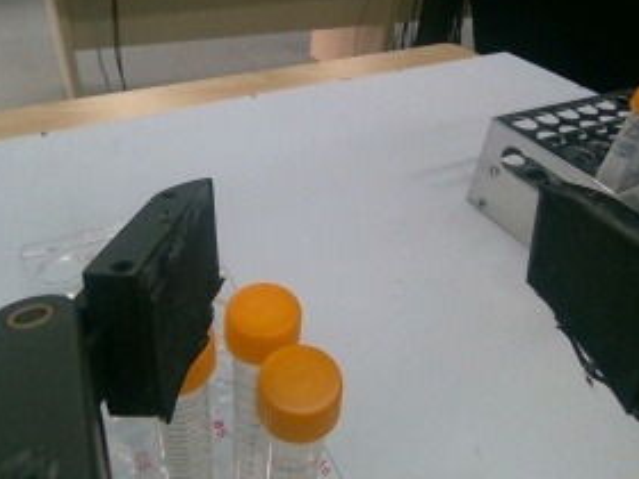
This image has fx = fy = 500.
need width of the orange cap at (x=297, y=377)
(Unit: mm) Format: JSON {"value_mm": 20}
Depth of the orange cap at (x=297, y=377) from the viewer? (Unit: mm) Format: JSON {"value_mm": 118}
